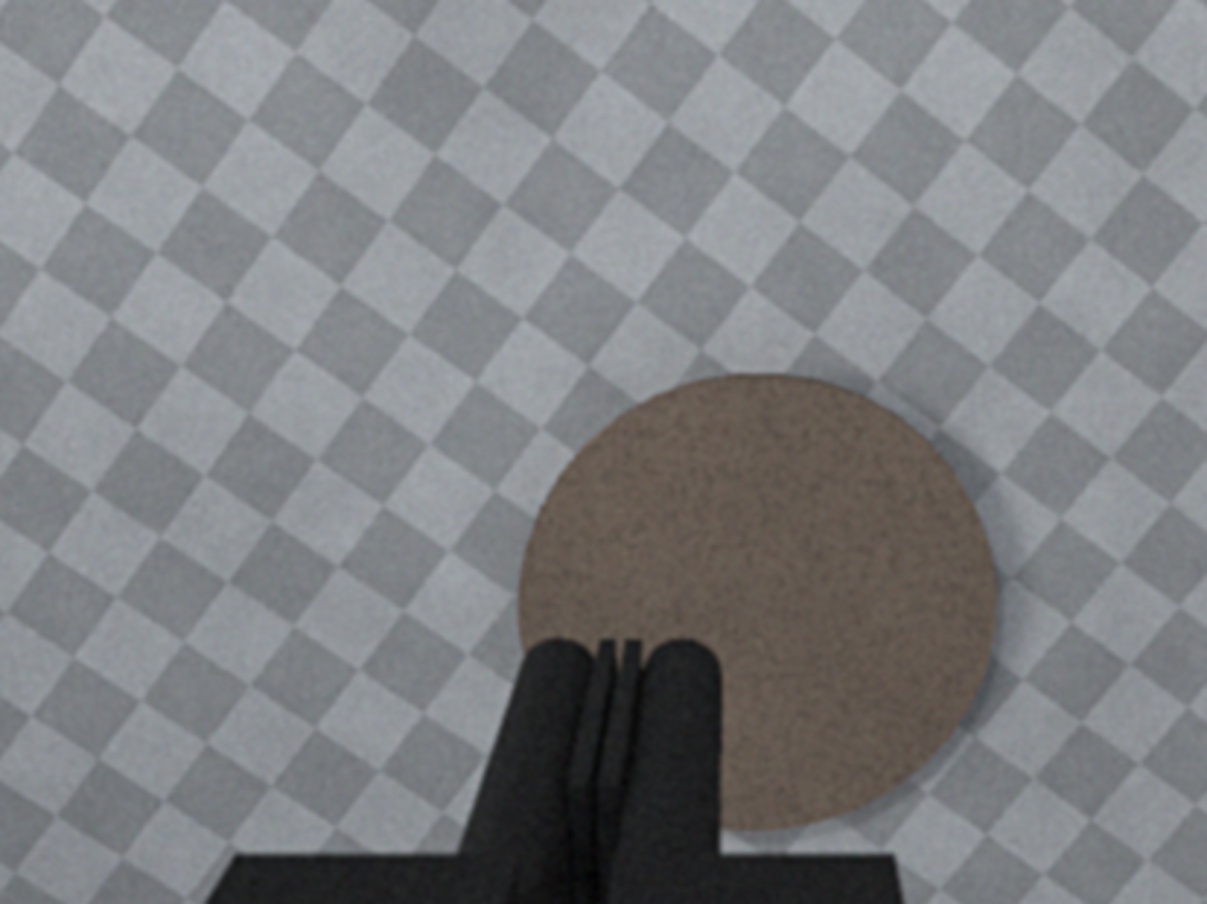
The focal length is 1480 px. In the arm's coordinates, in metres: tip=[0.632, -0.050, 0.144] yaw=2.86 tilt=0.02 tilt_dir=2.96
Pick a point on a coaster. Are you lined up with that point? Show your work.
Coaster: pixel (779, 581)
Spot straight below the gripper: (664, 373)
Error right in the picture ~ 0.022 m
Error up in the picture ~ -0.040 m
Picture right, in the arm's axes = (cos(yaw), sin(yaw)) = (cos(2.86), sin(2.86)) = (-0.961, 0.278)
Picture up, in the arm's axes = (-sin(yaw), cos(yaw)) = (-0.278, -0.961)
Move = error right * picture right + error up * picture up = 0.022 * (-0.961, 0.278) + (-0.040) * (-0.278, -0.961) = (-0.010, 0.045) m
Goal = tip + move = (0.632, -0.050) + (-0.010, 0.045) = (0.622, -0.005) m
Length of the move = sqrt((-0.010)**2 + 0.045**2) = 0.046 m
Lined up (within 0.02 m)? 0.046 >= 0.02, so no
